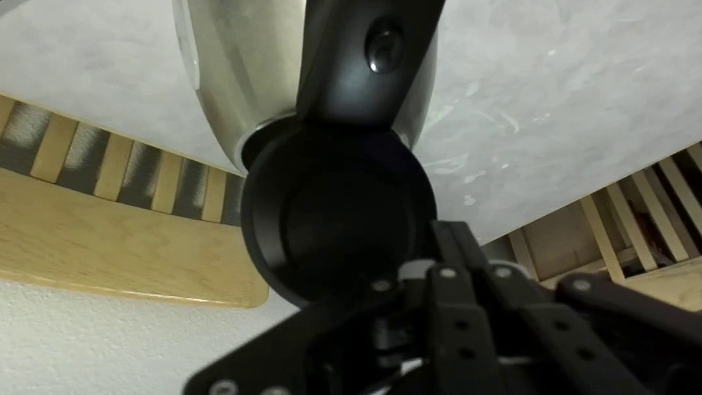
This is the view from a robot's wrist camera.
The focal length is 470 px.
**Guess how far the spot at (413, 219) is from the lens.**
It's about 7.1 inches away.

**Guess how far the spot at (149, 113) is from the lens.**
It's about 20.4 inches away.

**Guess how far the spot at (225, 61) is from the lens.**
It's about 8.8 inches away.

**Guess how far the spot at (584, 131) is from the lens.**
It's about 23.7 inches away.

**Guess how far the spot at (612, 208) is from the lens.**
It's about 39.4 inches away.

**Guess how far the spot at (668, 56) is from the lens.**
It's about 19.8 inches away.

